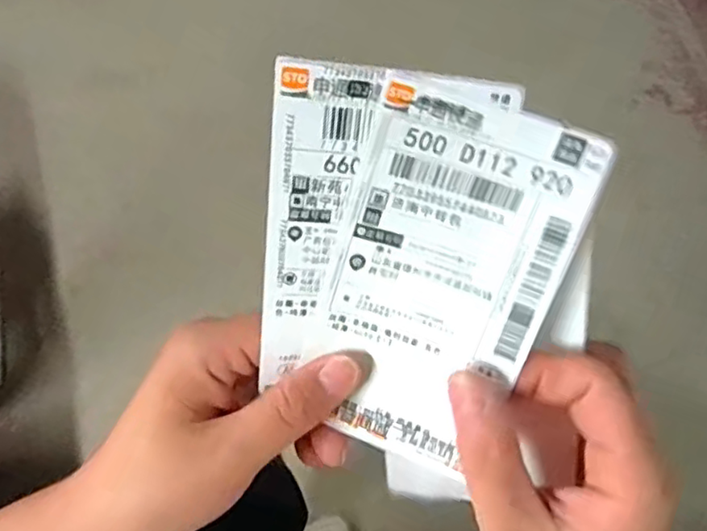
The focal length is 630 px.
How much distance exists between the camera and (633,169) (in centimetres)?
151.5

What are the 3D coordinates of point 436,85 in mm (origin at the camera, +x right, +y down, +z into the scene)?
(25, -55, 192)

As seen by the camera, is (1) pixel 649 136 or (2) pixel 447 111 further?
(1) pixel 649 136

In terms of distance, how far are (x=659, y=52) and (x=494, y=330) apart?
152.4 cm

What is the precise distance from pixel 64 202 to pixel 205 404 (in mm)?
1442

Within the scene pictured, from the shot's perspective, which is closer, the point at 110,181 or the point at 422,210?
the point at 422,210

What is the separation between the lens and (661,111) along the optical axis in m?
1.468

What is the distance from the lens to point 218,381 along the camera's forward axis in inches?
8.97

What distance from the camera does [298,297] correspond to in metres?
0.224

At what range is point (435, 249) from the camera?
0.712ft

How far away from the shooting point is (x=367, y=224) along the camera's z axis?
0.700 feet

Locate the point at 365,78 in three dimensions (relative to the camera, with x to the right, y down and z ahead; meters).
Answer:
(0.004, -0.057, 0.192)

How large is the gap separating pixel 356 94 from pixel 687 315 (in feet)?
4.868

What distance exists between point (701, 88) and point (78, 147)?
4.807 feet

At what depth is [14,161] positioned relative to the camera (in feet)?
4.835

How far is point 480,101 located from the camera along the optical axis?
195mm

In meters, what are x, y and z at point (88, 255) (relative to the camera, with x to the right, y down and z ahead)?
(-0.632, -0.024, 1.548)

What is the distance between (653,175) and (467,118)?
1468 mm

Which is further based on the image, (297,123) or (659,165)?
(659,165)

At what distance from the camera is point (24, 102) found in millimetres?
1492

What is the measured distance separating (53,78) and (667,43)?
146.0cm
